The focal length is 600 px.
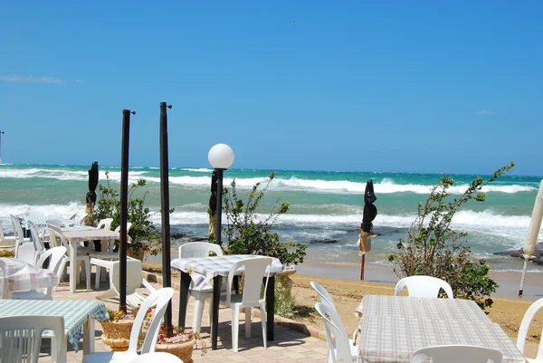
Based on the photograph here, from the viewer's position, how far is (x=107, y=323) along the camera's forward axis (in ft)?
14.4

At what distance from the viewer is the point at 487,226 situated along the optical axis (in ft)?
74.6

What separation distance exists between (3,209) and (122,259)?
2115 cm

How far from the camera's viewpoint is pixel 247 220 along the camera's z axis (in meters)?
7.47

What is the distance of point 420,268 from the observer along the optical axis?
6.54 meters

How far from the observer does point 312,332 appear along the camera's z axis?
557cm

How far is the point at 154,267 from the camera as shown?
10.0 meters

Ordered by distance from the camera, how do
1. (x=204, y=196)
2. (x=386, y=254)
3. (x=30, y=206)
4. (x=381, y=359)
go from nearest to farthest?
(x=381, y=359), (x=386, y=254), (x=30, y=206), (x=204, y=196)

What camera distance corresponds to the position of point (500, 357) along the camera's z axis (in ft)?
8.08

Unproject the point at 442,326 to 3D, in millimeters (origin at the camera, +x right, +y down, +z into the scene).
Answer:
(950, 806, 3350)

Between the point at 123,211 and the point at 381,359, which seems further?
the point at 123,211

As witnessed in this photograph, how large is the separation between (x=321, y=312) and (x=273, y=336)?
231cm

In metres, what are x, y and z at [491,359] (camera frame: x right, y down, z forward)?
(0.91, 0.74, 2.49)

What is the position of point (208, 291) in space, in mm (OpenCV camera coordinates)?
(-560, 976, 5359)

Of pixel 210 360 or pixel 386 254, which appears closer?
pixel 210 360

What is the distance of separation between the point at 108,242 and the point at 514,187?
35578 millimetres

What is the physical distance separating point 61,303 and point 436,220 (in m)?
4.20

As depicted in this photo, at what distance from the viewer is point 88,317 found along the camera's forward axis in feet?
11.7

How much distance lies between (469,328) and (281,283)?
343 centimetres

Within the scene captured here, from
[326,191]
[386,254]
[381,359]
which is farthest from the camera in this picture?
[326,191]

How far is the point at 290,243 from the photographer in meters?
7.34

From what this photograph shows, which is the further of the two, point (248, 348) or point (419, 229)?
point (419, 229)

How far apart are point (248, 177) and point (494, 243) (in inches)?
1208
